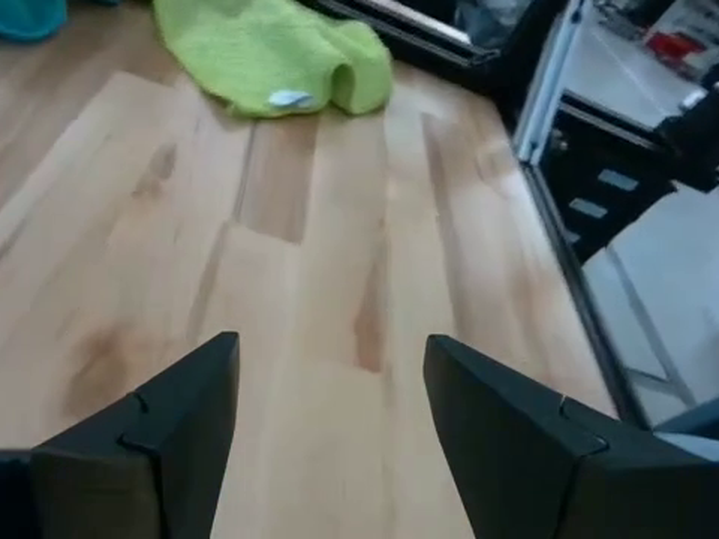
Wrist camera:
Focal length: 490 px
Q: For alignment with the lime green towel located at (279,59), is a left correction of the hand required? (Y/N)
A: Y.
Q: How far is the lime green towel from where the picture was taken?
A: About 34.4 centimetres.
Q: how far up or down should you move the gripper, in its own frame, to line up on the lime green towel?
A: Up 8.2 centimetres.
